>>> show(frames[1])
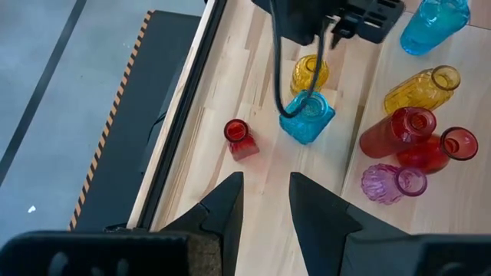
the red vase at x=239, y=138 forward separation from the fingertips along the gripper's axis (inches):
10.1
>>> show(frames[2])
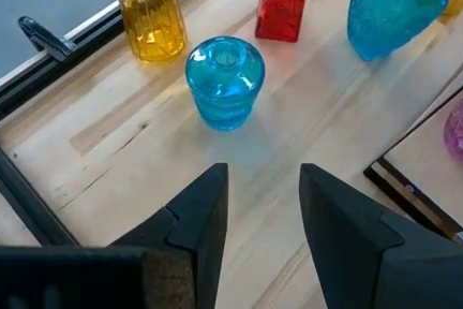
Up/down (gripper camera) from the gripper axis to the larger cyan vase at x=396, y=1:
up
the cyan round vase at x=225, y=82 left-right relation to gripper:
left
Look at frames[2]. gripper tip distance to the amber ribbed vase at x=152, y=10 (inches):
10.7
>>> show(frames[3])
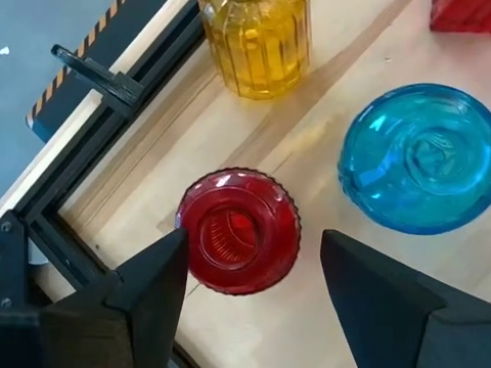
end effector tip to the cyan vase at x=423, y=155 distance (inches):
3.2
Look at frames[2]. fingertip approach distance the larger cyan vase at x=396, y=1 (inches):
9.8
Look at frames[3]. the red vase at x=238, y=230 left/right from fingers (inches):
0.3 to the left
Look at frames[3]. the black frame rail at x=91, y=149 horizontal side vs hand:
left
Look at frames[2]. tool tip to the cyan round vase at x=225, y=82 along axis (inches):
7.3
